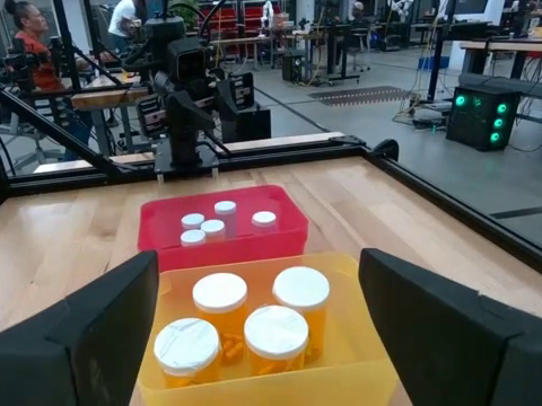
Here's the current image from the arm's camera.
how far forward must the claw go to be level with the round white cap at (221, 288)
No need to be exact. About 0.17 m, forward only.
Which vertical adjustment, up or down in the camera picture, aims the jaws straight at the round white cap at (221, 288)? Down, in the camera frame.
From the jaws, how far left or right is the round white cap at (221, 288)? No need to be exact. Something like 0.02 m left.
